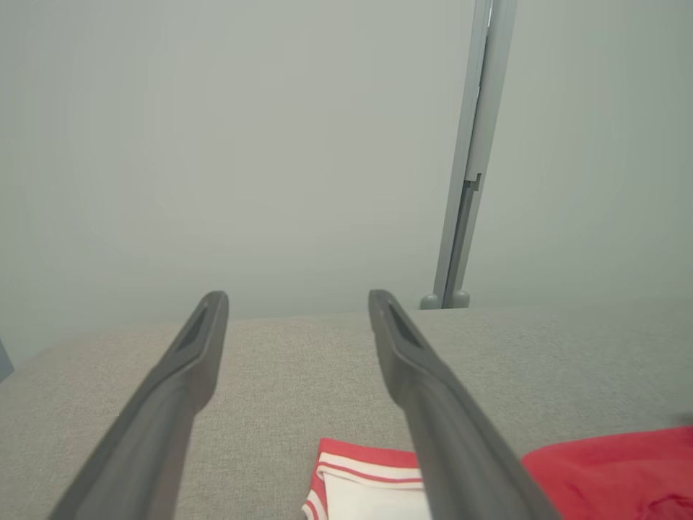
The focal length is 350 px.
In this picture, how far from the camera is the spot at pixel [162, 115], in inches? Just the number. 22.7
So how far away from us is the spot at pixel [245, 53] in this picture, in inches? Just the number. 22.6
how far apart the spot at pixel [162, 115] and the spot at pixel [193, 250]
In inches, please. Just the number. 9.8
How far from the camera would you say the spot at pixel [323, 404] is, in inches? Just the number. 12.4
